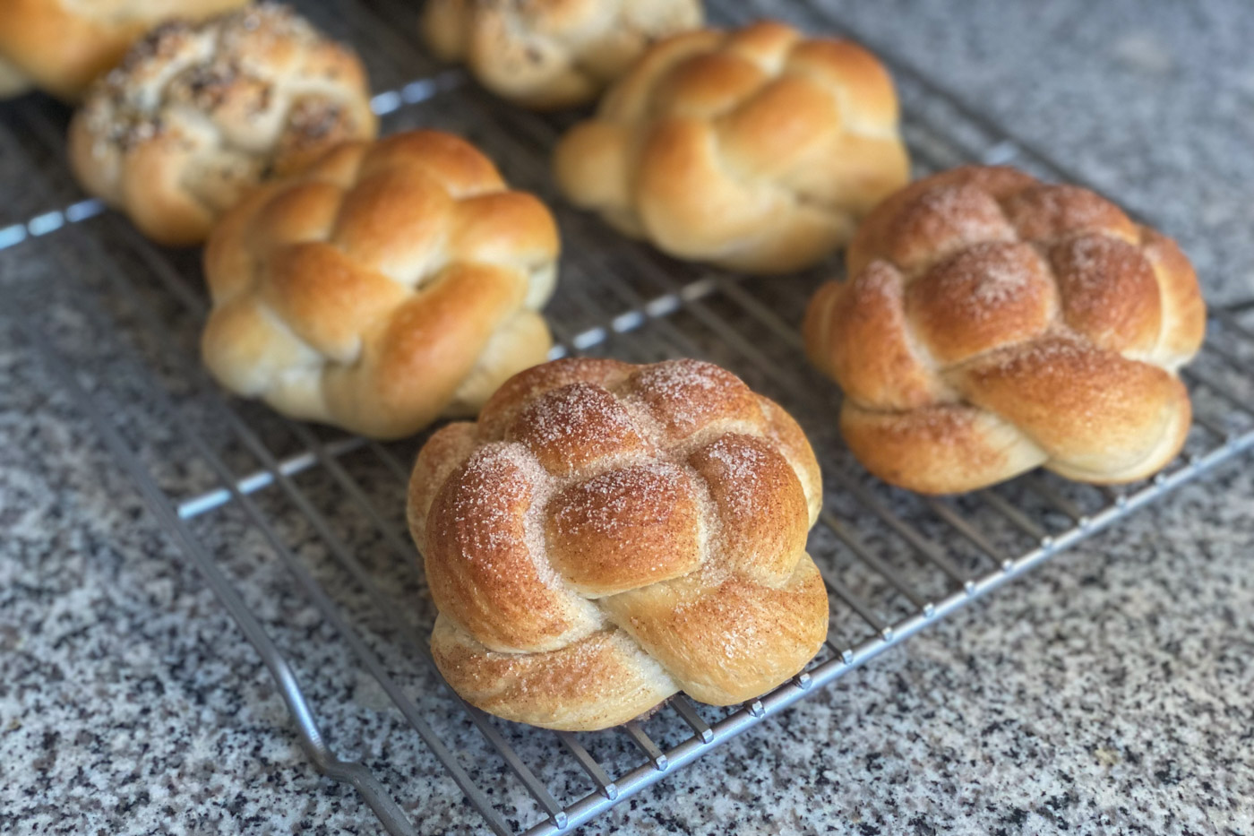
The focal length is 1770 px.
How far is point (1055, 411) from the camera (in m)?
0.483
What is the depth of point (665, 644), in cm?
42.9
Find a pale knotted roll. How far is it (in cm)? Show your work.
Position in the image: (620, 544)
Edge pixels: (428, 563), (815, 517)
Size in pixels = √((815 − 428)² + (563 − 517)²) = 390 px
Real size ≈ 9.7 cm
Depth = focal length × real size / size in pixels = 1770 × 9.7 / 390 = 44.0 cm
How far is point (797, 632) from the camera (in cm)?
43.9
